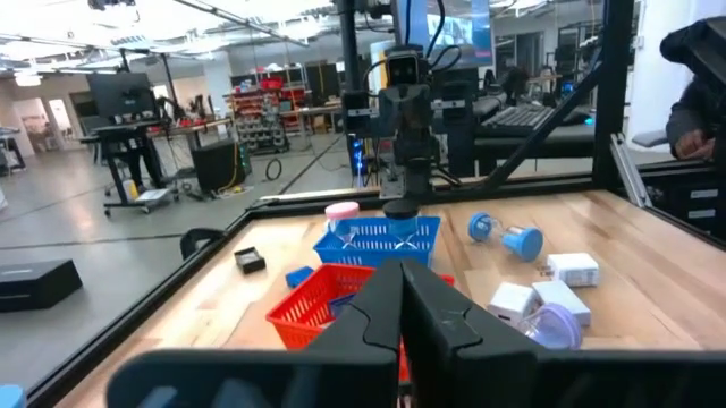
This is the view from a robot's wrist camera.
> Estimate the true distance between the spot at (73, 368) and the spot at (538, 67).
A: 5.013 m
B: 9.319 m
A
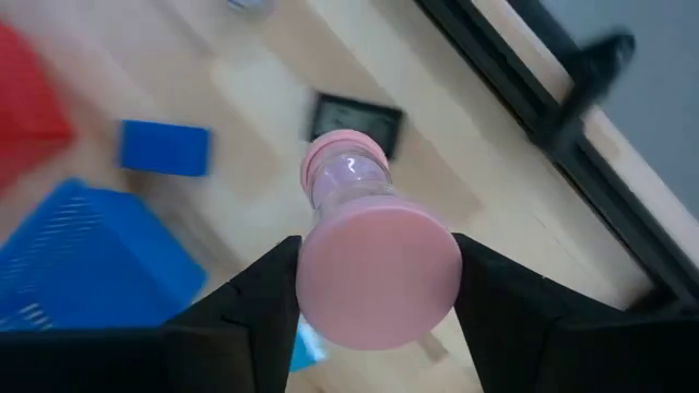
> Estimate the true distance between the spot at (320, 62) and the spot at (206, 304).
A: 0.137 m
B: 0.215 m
B
